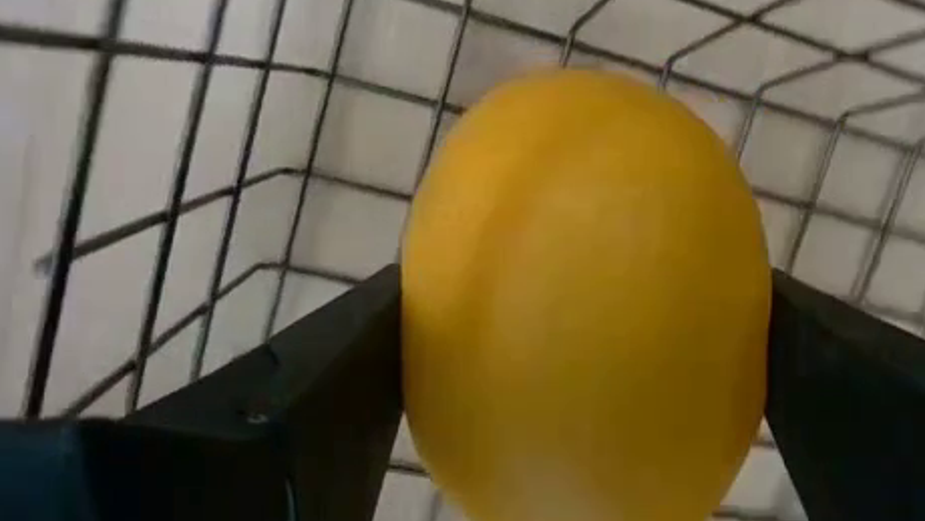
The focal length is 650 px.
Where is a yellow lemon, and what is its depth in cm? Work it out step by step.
Pixel: (586, 278)
Opposite edges: (403, 303), (769, 303)
Apparent size = 769 - 403 = 366 px
Actual size ~ 5.0 cm
Depth = focal length * actual size / apparent size = 650 * 5.0 / 366 = 8.9 cm
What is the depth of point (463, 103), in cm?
17.5
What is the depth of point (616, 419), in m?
0.08
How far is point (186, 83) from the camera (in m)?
0.16
